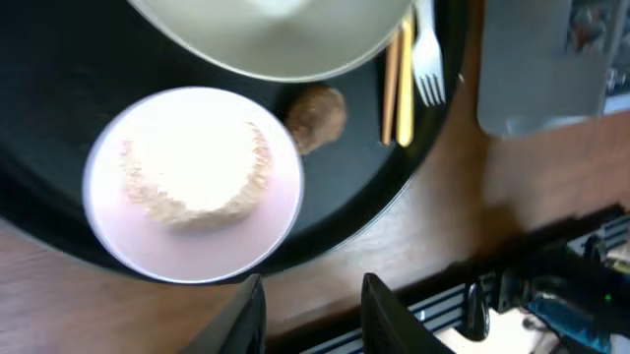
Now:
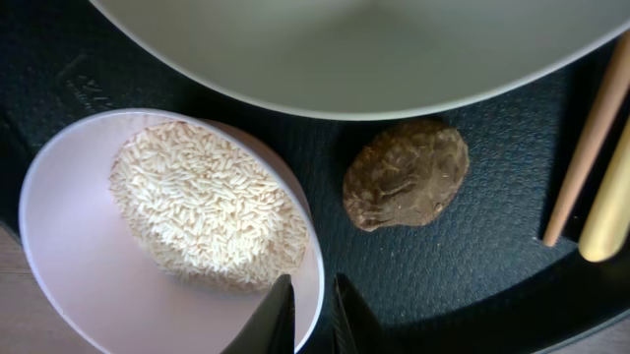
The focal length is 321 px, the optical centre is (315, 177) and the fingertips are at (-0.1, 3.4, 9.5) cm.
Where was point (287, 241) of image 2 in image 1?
[261, 172]
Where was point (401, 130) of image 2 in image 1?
[310, 90]
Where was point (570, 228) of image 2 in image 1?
[391, 132]
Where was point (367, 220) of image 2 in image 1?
[305, 143]
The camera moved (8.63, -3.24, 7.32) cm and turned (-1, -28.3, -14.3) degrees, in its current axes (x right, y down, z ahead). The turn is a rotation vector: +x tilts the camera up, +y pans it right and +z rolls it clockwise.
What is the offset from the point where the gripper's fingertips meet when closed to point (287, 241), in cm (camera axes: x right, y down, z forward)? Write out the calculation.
In image 1: (261, 172)
Lens distortion: small
Without the rotation = (261, 172) rotated by (1, 28.3, 14.3) degrees = (426, 173)
Shift in x = 426 - 287 = 139 px
Pixels from centre = 426 - 315 = 111 px
Depth = (focal length * move right - pixels from centre * move ahead) / shift = (321 * 8.63 - 111 * 7.32) / 139 = (2770.23 - 812.52) / 139 = 1957.71 / 139 = 14.1 cm
Right of the camera = (x - centre x) * depth / focal length = (287 - 315) * 14.1 / 321 = -1.2 cm
Down from the camera = (y - centre y) * depth / focal length = (241 - 177) * 14.1 / 321 = 2.8 cm
From the fingertips = (right, down, depth) - fingertips = (-1.2, 2.8, 14.1) - (-0.1, 3.4, 9.5) = (-1.1, -0.6, 4.6) cm
Between the fingers? no
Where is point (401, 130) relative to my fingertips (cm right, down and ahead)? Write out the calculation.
In image 1: (310, 90)
Lens distortion: small
Without the rotation = (310, 90) rotated by (1, 28.3, 14.3) degrees = (508, 94)
Shift in x = 508 - 401 = 107 px
Pixels from centre = 508 - 315 = 193 px
Depth = (focal length * move right - pixels from centre * move ahead) / shift = (321 * 8.63 - 193 * 7.32) / 107 = (2770.23 - 1412.76) / 107 = 1357.47 / 107 = 12.7 cm
Right of the camera = (x - centre x) * depth / focal length = (401 - 315) * 12.7 / 321 = 3.4 cm
Down from the camera = (y - centre y) * depth / focal length = (130 - 177) * 12.7 / 321 = -1.9 cm
From the fingertips = (right, down, depth) - fingertips = (3.4, -1.9, 12.7) - (-0.1, 3.4, 9.5) = (3.5, -5.3, 3.2) cm
Between the fingers? no
